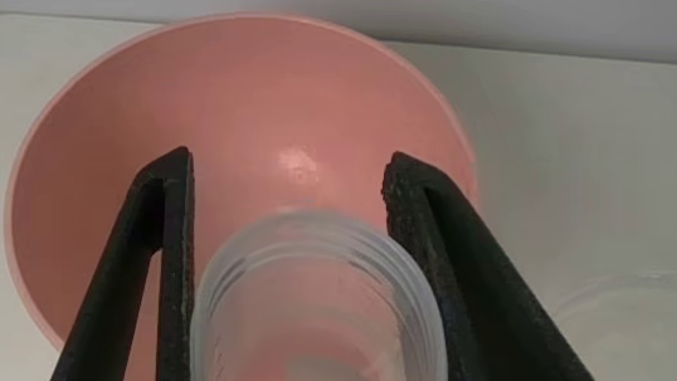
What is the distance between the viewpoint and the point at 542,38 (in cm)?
38.6

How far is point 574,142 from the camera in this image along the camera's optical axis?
0.361m

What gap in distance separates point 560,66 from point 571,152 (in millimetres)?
47

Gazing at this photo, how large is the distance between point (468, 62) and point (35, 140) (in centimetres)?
20.6

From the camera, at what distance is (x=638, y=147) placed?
36.1cm

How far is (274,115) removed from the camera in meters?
0.313

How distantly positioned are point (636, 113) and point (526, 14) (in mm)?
64

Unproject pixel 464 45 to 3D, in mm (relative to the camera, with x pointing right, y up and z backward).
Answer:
(57, 67, -392)

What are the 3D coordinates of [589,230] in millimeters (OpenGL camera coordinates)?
(98, -16, -339)

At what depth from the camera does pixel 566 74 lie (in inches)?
15.03

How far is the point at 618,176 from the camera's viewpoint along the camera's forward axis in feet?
1.159

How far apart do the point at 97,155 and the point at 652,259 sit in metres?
0.217

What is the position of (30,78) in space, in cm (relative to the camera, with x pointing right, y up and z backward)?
(-14.8, 5.4, -37.5)

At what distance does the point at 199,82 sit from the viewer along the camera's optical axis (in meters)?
0.306

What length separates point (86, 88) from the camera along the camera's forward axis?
0.915 feet

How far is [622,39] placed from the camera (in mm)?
383
